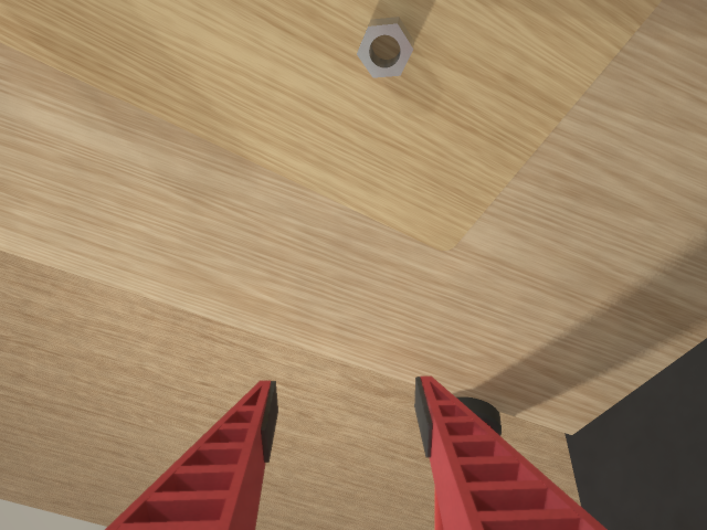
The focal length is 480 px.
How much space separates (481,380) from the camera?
21.46 inches

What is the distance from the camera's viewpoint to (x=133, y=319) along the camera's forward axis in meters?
2.025

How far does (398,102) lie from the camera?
347mm

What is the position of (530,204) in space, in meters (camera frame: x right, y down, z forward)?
(0.144, -0.049, 0.389)

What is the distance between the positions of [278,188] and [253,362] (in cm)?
181.8

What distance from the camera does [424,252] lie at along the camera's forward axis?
434 mm

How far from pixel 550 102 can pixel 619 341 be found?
10.67 inches

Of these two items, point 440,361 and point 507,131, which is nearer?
point 507,131

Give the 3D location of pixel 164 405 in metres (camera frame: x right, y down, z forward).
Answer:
(-0.976, 0.726, 2.460)

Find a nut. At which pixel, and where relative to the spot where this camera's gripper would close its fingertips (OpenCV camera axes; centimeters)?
(379, 63), offset (1.9, -17.0, 19.0)

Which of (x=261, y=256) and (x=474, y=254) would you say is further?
(x=261, y=256)

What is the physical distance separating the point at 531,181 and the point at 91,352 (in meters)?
2.350

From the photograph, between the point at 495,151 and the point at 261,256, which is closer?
the point at 495,151

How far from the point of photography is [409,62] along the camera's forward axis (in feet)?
1.074

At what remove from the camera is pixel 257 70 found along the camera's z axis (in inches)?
13.55

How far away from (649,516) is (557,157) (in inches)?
14.06

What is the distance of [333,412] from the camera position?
2.297 m

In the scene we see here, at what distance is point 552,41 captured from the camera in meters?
0.308
